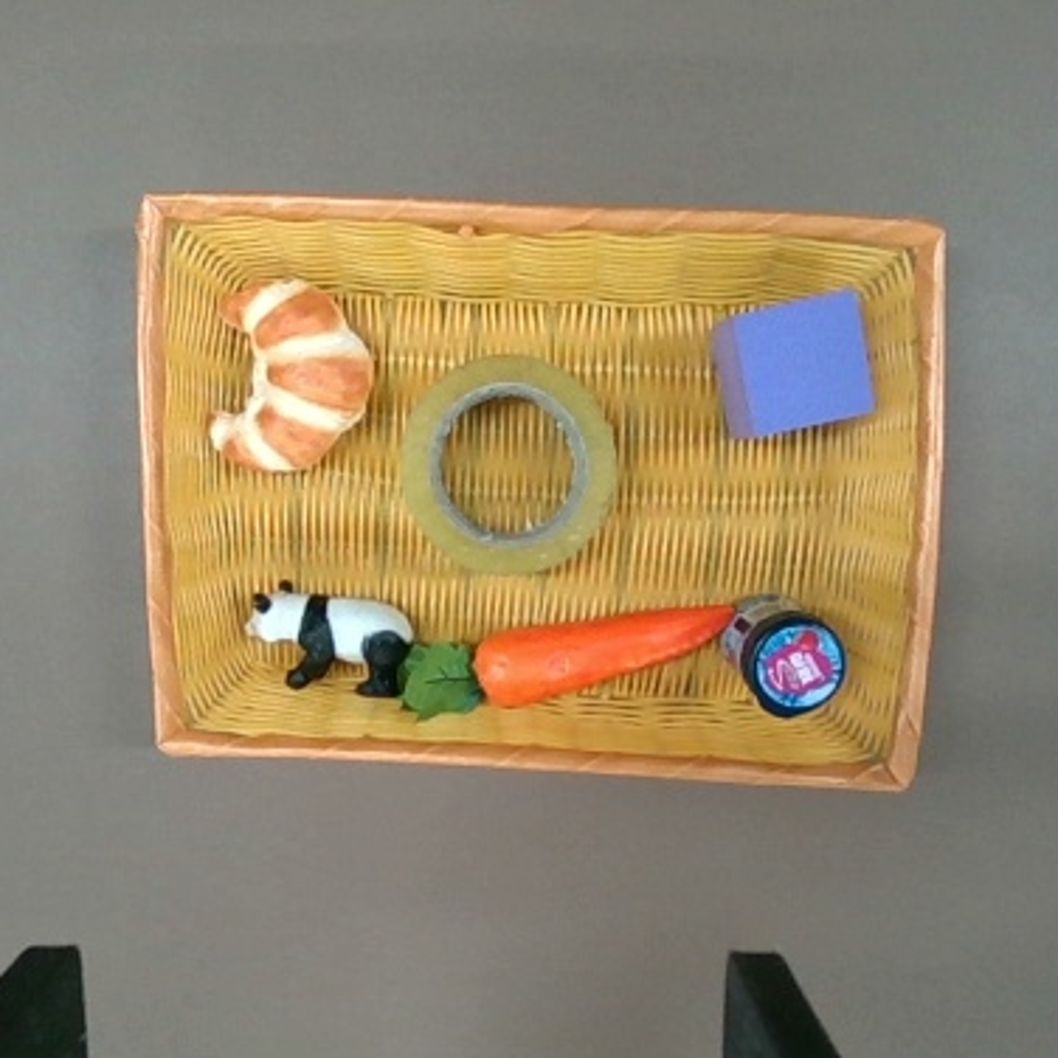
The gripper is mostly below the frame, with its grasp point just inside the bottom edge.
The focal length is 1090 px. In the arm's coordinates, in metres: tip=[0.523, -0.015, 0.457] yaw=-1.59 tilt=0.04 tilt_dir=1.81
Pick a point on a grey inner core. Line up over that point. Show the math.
Grey inner core: pixel (493, 389)
Going straight down, the gripper lands at: (487, 640)
Offset right in the picture ≈ 0.006 m
Offset up in the picture ≈ 0.132 m
Picture right, in the arm's axes = (cos(yaw), sin(yaw)) = (cos(-1.59), sin(-1.59)) = (-0.019, -1.000)
Picture up, in the arm's axes = (-sin(yaw), cos(yaw)) = (1.000, -0.019)
Move = offset right · picture right + offset up · picture up = 0.006 · (-0.019, -1.000) + 0.132 · (1.000, -0.019) = (0.132, -0.009) m
Goal = tip + move = (0.523, -0.015) + (0.132, -0.009) = (0.655, -0.024) m
Distance to move = √(0.132² + (-0.009)²) = 0.132 m
Already lined up (within 0.02 m)? 0.132 ≥ 0.02, so no
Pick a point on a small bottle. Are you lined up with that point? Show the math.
Small bottle: pixel (786, 651)
Going straight down, the gripper lands at: (487, 640)
Offset right in the picture ≈ 0.146 m
Offset up in the picture ≈ 0.002 m
Picture right, in the arm's axes = (cos(yaw), sin(yaw)) = (cos(-1.59), sin(-1.59)) = (-0.019, -1.000)
Picture up, in the arm's axes = (-sin(yaw), cos(yaw)) = (1.000, -0.019)
Move = offset right · picture right + offset up · picture up = 0.146 · (-0.019, -1.000) + 0.002 · (1.000, -0.019) = (-0.001, -0.146) m
Goal = tip + move = (0.523, -0.015) + (-0.001, -0.146) = (0.522, -0.161) m
Distance to move = √((-0.001)² + (-0.146)²) = 0.146 m
Lined up (within 0.02 m)? 0.146 ≥ 0.02, so no
